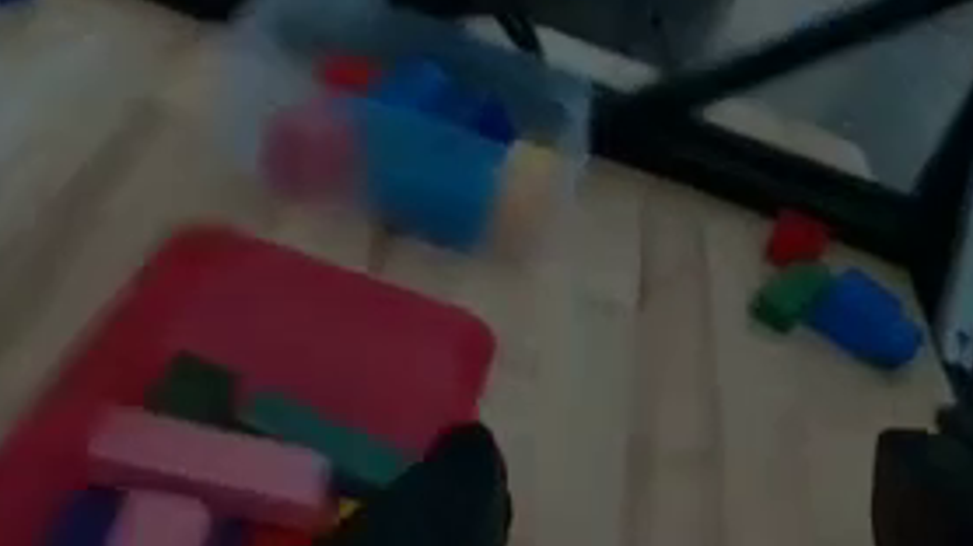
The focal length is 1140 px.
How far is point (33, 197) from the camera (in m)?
0.499
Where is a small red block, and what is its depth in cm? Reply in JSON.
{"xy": [796, 232], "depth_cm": 70.4}
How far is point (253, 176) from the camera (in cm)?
57.6
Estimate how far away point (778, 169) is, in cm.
78.4
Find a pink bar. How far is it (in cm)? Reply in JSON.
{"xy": [260, 477], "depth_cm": 37.3}
